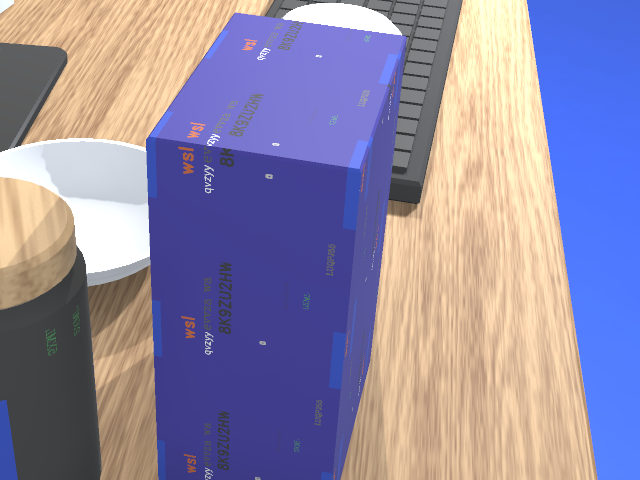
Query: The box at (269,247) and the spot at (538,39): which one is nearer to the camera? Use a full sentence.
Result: Weighing the box at (269,247) against the spot at (538,39) for camera distance, the nearer is the box at (269,247).
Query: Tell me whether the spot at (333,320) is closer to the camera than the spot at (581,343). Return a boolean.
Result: True
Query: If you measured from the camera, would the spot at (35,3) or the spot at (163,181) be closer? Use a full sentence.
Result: Comparing the spot at (35,3) and the spot at (163,181), the smaller distance from the camera belongs to the spot at (163,181).
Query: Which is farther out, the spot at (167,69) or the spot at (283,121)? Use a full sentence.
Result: Of the pair the spot at (167,69) and the spot at (283,121), the one farther out is the spot at (167,69).
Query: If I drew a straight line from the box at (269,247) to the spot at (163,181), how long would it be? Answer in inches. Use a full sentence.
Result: Between the box at (269,247) and the spot at (163,181), the distance is 1.5 in.
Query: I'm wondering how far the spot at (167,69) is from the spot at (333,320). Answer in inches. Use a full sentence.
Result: The spot at (333,320) and the spot at (167,69) sit about 15.5 in from each other.
